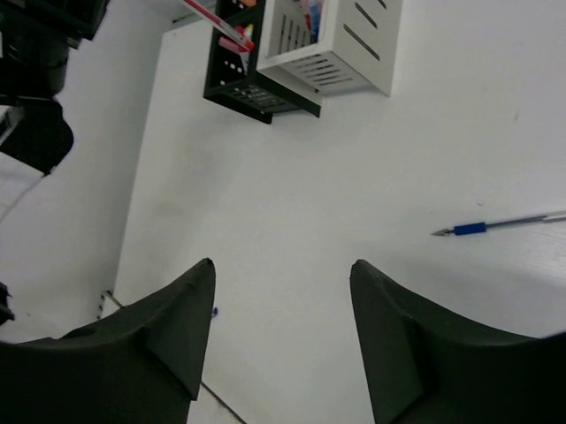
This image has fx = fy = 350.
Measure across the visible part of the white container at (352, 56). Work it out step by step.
Real span ≈ 16.6 cm
Edges: (260, 47), (396, 47)
Span in pixels = 396 − 260 = 136 px
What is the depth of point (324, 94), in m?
0.487
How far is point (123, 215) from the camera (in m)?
0.981
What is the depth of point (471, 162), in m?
0.358
